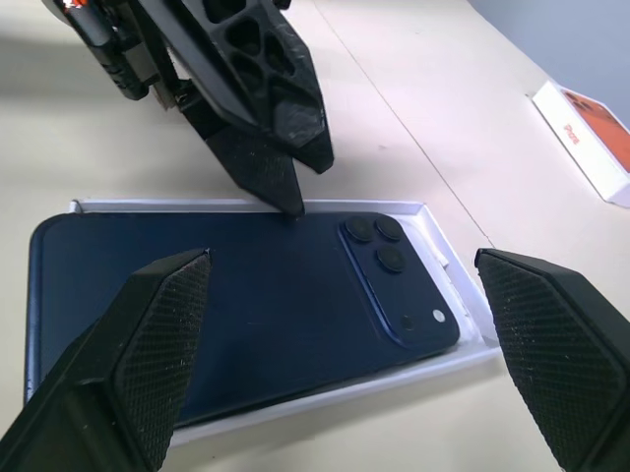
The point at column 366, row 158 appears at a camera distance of 26.1 cm.
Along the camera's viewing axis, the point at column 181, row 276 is 8.0 cm out.
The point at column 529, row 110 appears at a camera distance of 42.2 cm.
